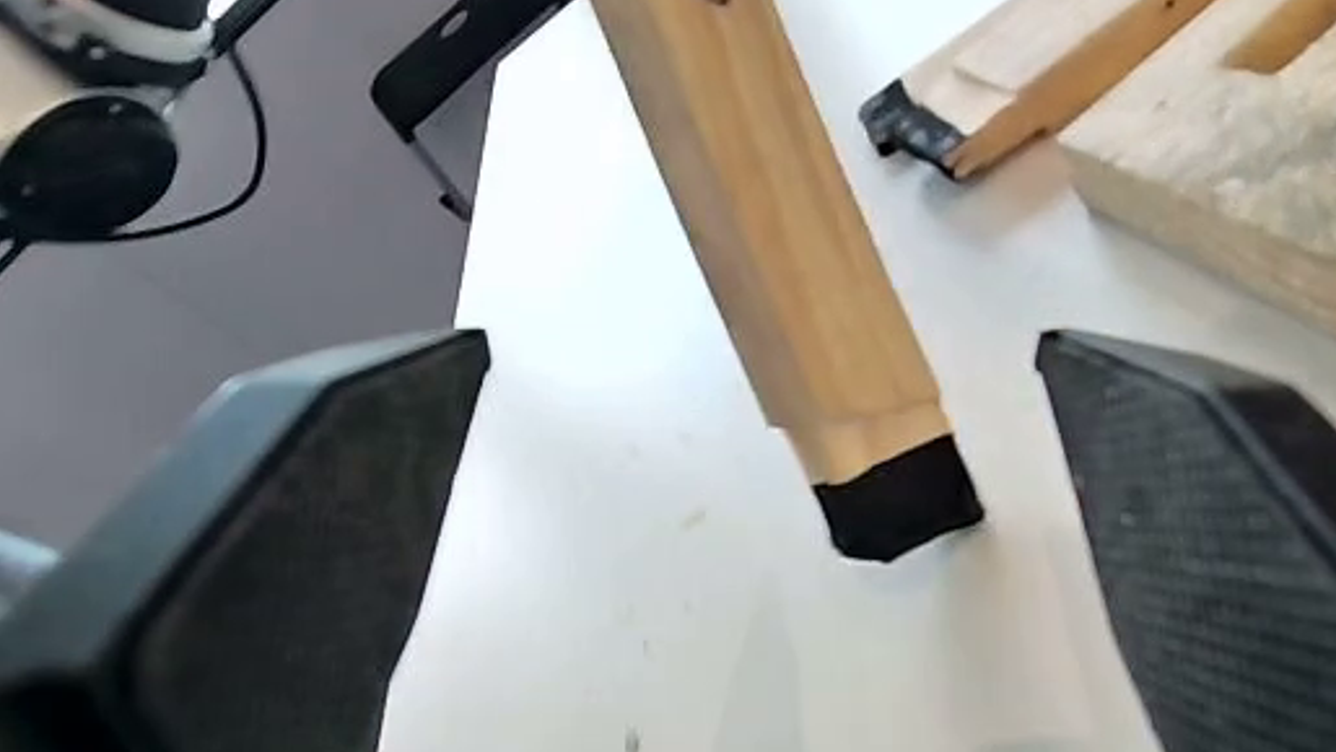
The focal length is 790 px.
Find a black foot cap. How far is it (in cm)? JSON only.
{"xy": [898, 496], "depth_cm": 15.3}
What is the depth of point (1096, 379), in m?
0.087
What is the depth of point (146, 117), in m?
0.325
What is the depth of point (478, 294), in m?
0.387
